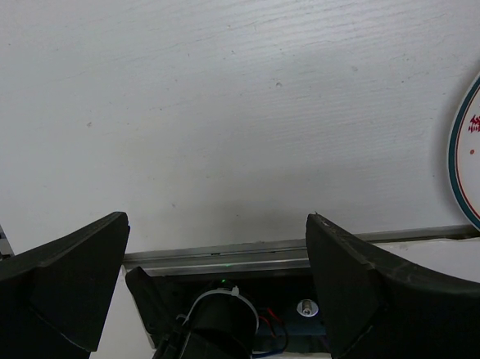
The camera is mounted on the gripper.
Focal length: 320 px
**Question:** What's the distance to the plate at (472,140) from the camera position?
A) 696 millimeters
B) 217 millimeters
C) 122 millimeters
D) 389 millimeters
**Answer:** B) 217 millimeters

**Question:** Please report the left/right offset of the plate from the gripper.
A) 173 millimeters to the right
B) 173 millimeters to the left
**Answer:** A) 173 millimeters to the right

